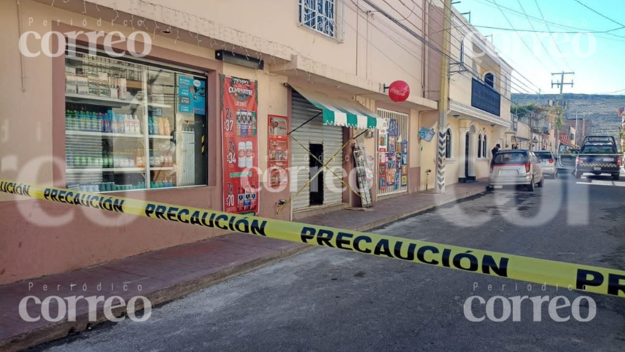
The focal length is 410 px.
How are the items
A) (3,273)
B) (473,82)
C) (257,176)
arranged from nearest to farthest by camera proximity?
(3,273)
(257,176)
(473,82)

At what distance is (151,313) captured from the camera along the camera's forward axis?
464 centimetres

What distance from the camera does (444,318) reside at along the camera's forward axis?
425 centimetres

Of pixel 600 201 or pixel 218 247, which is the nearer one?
pixel 218 247

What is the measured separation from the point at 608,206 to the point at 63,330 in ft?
47.5

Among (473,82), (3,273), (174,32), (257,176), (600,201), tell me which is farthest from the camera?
(473,82)

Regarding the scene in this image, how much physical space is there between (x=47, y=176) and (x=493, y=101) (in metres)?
25.1

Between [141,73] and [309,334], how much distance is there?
17.9 feet

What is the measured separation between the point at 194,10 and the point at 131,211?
4.89 meters

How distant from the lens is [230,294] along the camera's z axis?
17.0ft

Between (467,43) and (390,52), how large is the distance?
9055 mm

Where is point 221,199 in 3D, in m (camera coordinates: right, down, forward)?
(-1.83, 0.47, 8.20)

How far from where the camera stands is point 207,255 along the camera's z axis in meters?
6.73

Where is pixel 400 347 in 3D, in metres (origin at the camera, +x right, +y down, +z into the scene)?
(0.77, 1.51, 3.61)

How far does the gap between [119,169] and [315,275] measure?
3.78 meters

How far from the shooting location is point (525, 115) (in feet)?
158

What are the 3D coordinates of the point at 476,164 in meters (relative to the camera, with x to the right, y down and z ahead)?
(9.98, -0.69, 24.97)

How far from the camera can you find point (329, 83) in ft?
35.2

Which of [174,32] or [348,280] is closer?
[348,280]

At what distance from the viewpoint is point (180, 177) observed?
7938 mm

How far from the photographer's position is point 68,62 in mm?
6105

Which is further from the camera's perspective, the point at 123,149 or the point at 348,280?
the point at 123,149

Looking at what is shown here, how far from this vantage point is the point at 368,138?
520 inches
